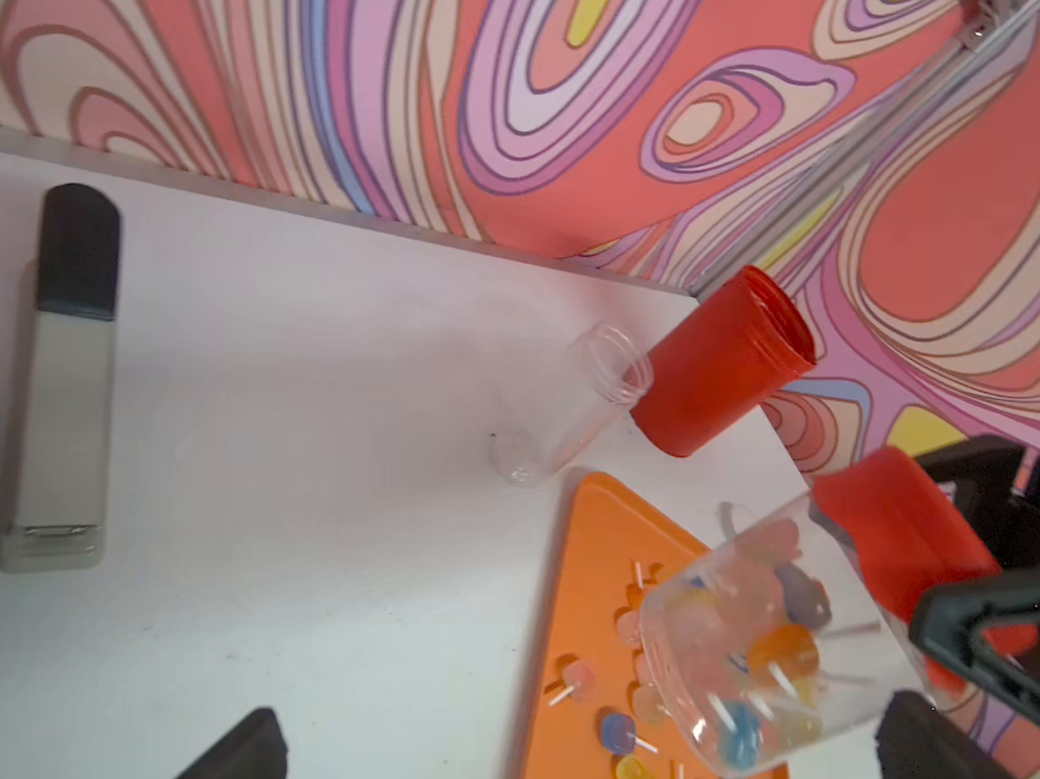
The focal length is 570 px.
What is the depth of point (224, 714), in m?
0.235
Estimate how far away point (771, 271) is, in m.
0.832
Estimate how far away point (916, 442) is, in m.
0.717
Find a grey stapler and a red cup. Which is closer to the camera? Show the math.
Grey stapler: pixel (55, 481), depth ~ 20.8 cm
Red cup: pixel (739, 347), depth ~ 48.5 cm
Comparison: 20.8 < 48.5
Closer: grey stapler
